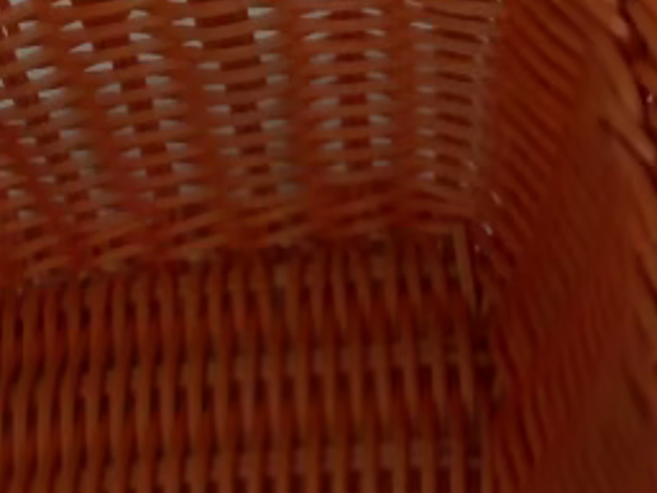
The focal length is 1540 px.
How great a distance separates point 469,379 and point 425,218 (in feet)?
0.133

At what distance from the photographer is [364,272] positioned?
0.328m

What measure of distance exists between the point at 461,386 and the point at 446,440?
0.038 ft

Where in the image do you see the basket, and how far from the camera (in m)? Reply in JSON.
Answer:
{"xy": [177, 440], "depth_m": 0.315}

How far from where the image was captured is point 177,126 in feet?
1.043

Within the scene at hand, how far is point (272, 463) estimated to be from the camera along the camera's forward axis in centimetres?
30.9

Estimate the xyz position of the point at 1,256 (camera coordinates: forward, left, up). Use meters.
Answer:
(0.348, 0.074, -0.002)

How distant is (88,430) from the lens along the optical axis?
1.058ft

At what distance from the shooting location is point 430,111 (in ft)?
1.019

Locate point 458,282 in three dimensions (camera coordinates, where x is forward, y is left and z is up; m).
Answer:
(0.322, -0.027, -0.007)

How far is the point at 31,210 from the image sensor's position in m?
0.340

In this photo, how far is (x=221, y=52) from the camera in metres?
0.302

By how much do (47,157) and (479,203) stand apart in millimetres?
92

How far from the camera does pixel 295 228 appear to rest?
1.100ft
